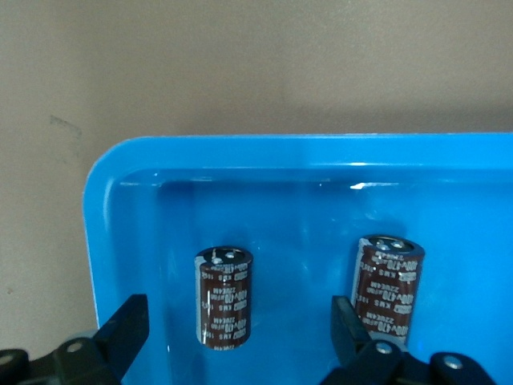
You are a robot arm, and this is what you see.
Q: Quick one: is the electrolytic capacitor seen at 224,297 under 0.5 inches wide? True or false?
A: false
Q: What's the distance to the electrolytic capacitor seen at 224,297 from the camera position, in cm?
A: 15.0 centimetres
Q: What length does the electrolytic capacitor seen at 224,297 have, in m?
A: 0.053 metres
